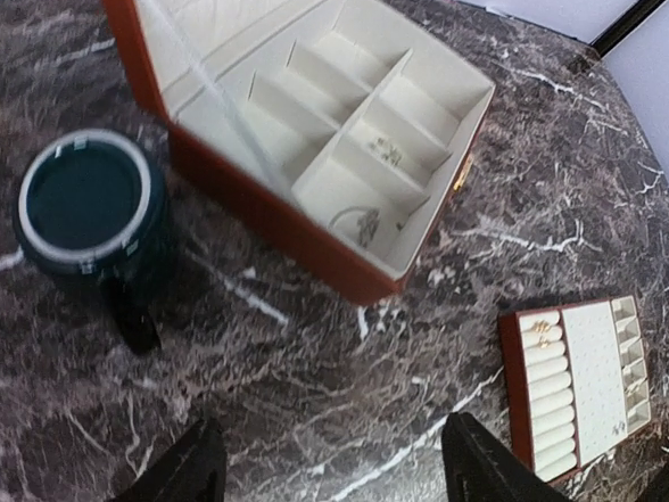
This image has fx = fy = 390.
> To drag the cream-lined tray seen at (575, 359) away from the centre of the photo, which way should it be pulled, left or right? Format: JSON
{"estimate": "right"}
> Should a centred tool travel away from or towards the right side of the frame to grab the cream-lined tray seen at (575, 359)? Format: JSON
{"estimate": "towards"}
